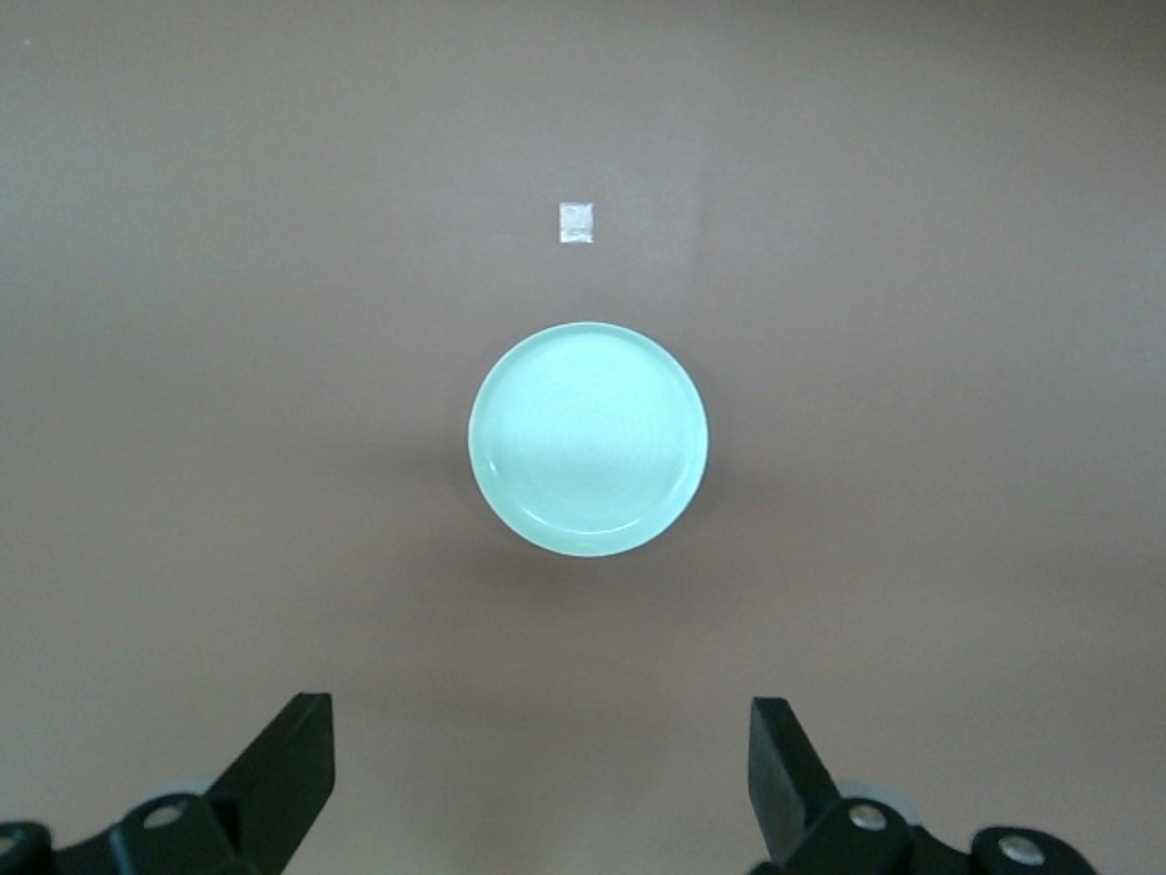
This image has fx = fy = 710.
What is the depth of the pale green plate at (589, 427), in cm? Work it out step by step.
Physical size ≈ 18.7 cm
Opposite edges: (469, 439), (707, 439)
Size in pixels = 707 − 469 = 238 px
Depth = focal length × physical size ÷ size in pixels = 710 × 18.7 ÷ 238 = 55.8 cm
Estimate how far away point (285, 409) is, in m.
0.56
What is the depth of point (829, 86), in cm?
51.4
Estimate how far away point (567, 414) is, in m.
0.56
